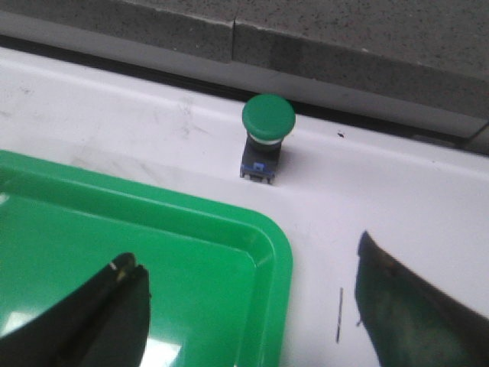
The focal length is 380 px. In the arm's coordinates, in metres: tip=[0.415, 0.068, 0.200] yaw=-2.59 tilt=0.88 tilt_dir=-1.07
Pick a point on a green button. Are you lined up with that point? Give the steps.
Green button: pixel (267, 138)
Where the gripper would land if lowered vertically: (238, 342)
Error right in the image ≈ 0.019 m
Error up in the image ≈ 0.121 m
Image right, in the arm's axes = (cos(yaw), sin(yaw)) = (cos(-2.59), sin(-2.59)) = (-0.852, -0.524)
Image up, in the arm's axes = (-sin(yaw), cos(yaw)) = (0.524, -0.852)
Move = error right · image right + error up · image up = 0.019 · (-0.852, -0.524) + 0.121 · (0.524, -0.852) = (0.047, -0.113) m
New position = tip + move = (0.415, 0.068) + (0.047, -0.113) = (0.462, -0.045) m
Distance to move = √(0.047² + (-0.113)²) = 0.122 m
Lined up (within 0.02 m)? 0.122 ≥ 0.02, so no
